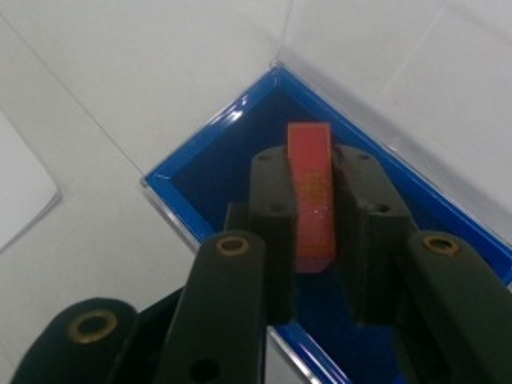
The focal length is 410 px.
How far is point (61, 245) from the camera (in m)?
0.19
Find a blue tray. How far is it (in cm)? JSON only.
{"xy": [198, 181], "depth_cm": 17.7}
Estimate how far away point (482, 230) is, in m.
0.15
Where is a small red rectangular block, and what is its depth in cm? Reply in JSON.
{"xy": [309, 145], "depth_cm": 10.5}
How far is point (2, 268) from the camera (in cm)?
18.8
